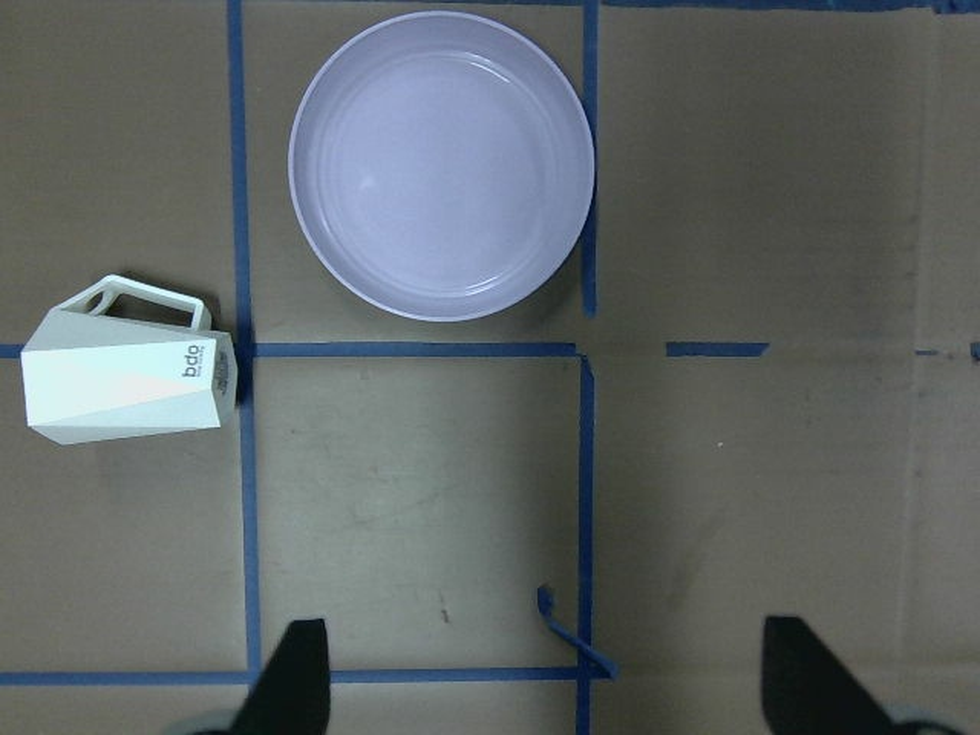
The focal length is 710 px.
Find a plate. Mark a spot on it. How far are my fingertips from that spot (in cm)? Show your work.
Where the fingertips would meet: pixel (548, 624), depth: about 16.0 cm
Plate: pixel (444, 160), depth: about 48.3 cm
Ahead = object depth - fingertip depth = 48.3 - 16.0 = 32.3 cm
Right of the fingertips: about -4.7 cm
Down from the fingertips: about -19.9 cm
Distance = sqrt(ahead^2 + right^2 + down^2) = sqrt(32.3^2 + (-4.7)^2 + (-19.9)^2) = 38.2 cm
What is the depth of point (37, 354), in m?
0.417
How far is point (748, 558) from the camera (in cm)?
52.2
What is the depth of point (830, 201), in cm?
50.1
